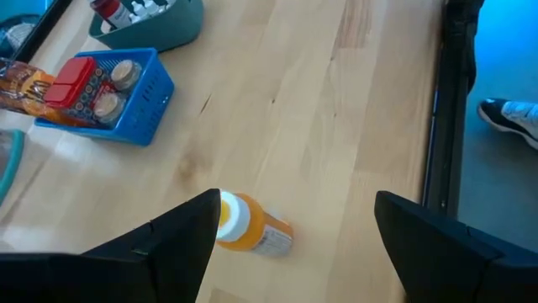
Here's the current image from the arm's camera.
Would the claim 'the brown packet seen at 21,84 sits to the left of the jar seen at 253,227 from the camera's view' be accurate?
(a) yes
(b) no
(a) yes

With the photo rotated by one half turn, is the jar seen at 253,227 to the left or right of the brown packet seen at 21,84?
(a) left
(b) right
(a) left

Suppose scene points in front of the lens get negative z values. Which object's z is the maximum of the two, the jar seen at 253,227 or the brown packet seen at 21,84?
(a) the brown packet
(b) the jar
(b) the jar

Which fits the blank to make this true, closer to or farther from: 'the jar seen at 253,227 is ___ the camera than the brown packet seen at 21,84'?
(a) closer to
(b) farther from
(a) closer to

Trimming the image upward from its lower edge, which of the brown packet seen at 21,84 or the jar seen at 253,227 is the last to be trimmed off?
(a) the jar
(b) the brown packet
(b) the brown packet

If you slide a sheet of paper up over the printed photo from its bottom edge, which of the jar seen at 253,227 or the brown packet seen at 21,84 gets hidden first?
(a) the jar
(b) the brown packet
(a) the jar

